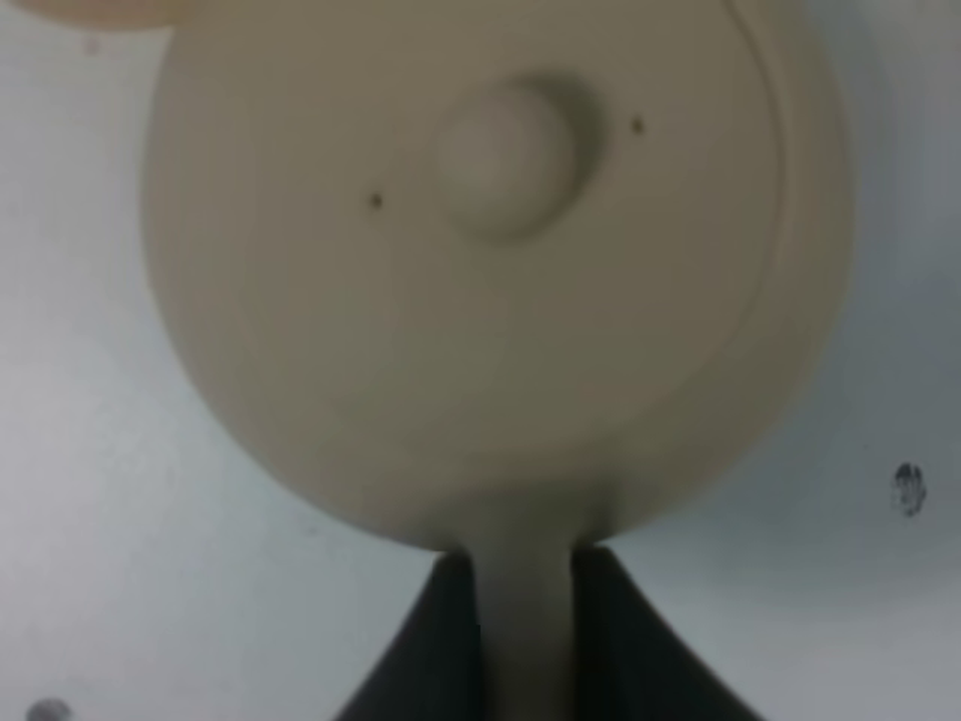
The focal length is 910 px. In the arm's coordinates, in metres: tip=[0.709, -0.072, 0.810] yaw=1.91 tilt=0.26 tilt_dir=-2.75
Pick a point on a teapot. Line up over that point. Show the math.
Teapot: at (496, 271)
Where the gripper would land: (492, 495)
Offset right in the picture ~ 0.000 m
Offset up in the picture ~ 0.041 m
Picture right, in the arm's axes = (cos(yaw), sin(yaw)) = (cos(1.91), sin(1.91)) = (-0.333, 0.943)
Picture up, in the arm's axes = (-sin(yaw), cos(yaw)) = (-0.943, -0.333)
Move = offset right * picture right + offset up * picture up = 0.000 * (-0.333, 0.943) + 0.041 * (-0.943, -0.333) = (-0.039, -0.014) m
Target = tip + move = (0.709, -0.072) + (-0.039, -0.014) = (0.670, -0.086) m
Distance to move = sqrt((-0.039)**2 + (-0.014)**2) = 0.041 m
Lined up already (within 0.02 m)? 0.041 >= 0.02, so no
